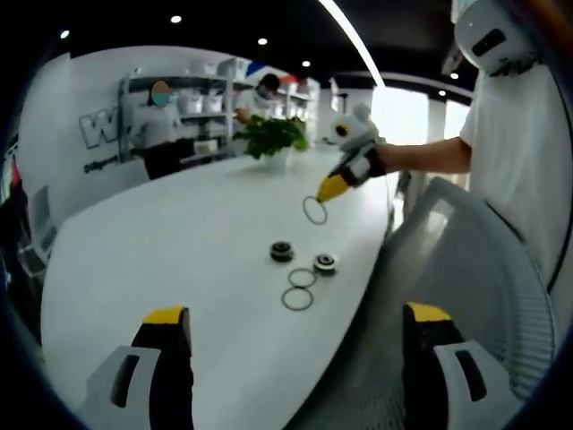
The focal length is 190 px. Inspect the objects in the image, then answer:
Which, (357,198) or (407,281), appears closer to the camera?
(407,281)

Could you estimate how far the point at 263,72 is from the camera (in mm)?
2923

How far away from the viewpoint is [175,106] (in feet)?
5.226

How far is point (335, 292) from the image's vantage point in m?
0.269

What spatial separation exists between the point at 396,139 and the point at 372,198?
4.787 m

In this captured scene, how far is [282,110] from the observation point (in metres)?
3.402

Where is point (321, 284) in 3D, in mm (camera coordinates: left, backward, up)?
(-46, -286, -101)

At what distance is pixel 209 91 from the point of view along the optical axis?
2.254 meters

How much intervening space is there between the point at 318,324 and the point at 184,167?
9.027 ft

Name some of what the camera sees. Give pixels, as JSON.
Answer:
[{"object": "held ring", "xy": [313, 210]}]

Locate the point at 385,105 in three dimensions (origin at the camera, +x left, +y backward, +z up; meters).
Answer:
(-2.494, -4.001, 3.087)

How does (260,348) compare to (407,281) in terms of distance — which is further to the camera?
(407,281)

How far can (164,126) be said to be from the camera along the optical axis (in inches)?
57.47

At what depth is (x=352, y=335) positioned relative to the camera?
0.694 ft

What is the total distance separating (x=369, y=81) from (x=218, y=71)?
409.5 cm

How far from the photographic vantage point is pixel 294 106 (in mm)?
3632

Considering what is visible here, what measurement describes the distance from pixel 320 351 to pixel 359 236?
0.287 m

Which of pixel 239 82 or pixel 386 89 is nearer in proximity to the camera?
pixel 239 82
